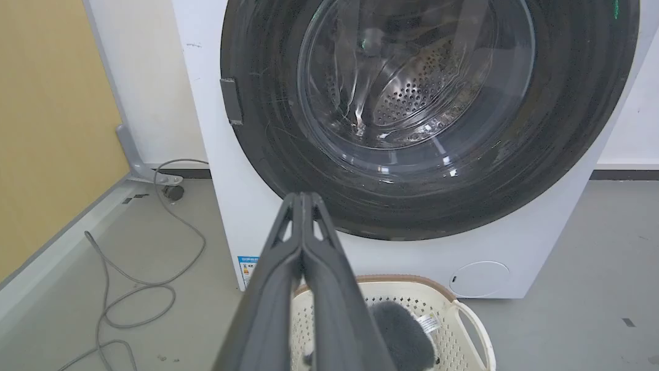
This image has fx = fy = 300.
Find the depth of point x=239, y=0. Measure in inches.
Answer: The depth is 13.0 inches.
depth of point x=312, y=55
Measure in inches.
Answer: The depth is 16.0 inches.
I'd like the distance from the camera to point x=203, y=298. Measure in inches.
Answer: I'd estimate 27.1 inches.
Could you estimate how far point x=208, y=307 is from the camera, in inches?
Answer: Point x=208, y=307 sits about 26.3 inches away.
